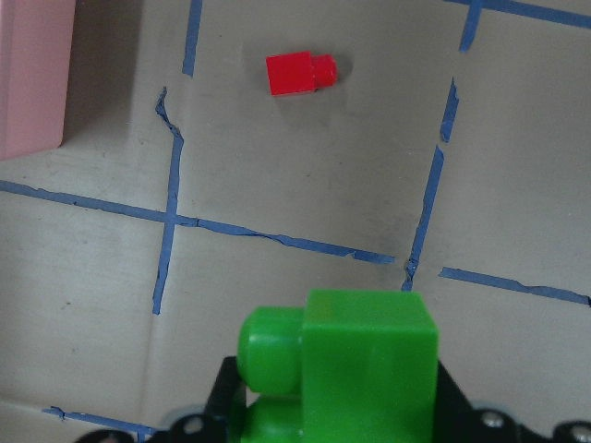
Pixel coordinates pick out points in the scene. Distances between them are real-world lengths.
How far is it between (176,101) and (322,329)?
0.325 metres

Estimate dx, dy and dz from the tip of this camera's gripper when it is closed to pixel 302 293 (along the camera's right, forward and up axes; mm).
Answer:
(-7, 265, -14)

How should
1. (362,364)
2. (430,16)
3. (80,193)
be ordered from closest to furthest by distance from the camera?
(362,364) < (430,16) < (80,193)

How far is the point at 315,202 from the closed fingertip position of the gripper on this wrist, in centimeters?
25.7

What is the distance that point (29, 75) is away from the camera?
332mm

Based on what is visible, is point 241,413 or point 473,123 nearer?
point 241,413

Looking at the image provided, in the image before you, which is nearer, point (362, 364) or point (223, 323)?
point (362, 364)

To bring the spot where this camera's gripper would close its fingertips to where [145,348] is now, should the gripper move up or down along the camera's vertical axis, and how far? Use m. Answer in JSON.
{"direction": "down", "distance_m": 0.074}

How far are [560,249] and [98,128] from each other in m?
0.449

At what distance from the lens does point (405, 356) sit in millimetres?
123

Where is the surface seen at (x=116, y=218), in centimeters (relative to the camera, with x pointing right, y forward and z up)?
(-17.6, 41.9, 0.3)

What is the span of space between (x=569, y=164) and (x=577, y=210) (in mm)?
44

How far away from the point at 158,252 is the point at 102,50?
7.59 inches

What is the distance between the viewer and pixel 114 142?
404mm

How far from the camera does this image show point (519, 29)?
14.43 inches

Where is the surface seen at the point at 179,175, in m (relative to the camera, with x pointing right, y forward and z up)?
(-0.112, 0.408, 0.043)

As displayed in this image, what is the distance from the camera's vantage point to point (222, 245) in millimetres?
419

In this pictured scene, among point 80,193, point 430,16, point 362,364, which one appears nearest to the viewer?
point 362,364

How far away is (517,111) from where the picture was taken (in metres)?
0.380

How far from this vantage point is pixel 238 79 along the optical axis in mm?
386

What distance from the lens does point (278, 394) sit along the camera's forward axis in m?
0.139

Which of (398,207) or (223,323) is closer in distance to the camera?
(398,207)

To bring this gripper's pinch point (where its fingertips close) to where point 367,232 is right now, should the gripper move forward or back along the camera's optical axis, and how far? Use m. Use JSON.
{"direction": "forward", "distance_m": 0.249}

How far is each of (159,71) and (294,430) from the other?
1.138ft

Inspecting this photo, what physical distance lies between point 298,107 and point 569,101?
9.39 inches

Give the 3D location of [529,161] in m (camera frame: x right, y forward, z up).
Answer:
(0.210, 0.389, 0.054)

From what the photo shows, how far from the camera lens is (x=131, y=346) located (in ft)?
1.465
